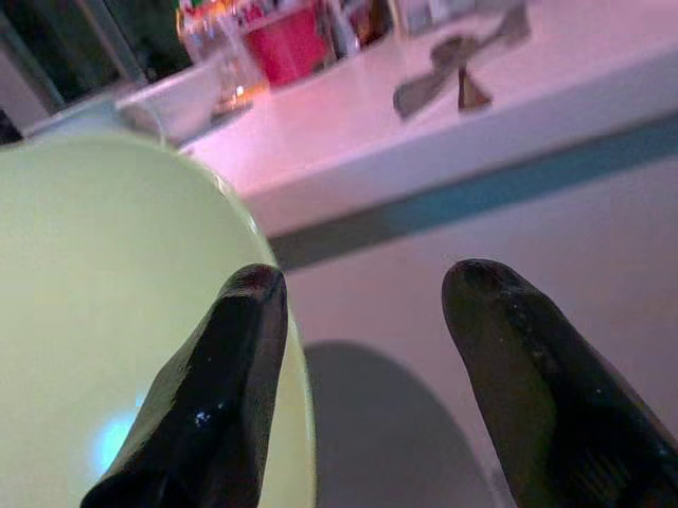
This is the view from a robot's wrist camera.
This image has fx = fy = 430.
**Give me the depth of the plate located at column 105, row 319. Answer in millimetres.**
170 mm, roughly.

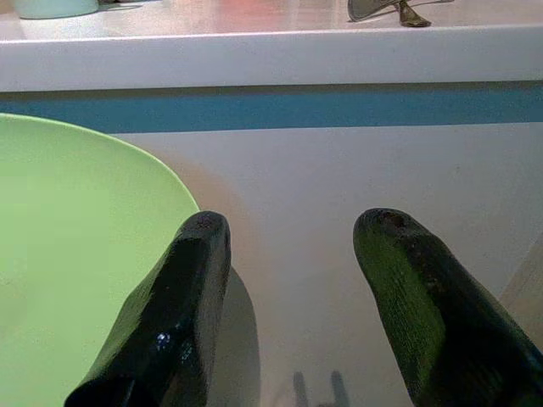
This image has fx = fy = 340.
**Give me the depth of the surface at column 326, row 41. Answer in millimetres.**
224 mm, roughly.

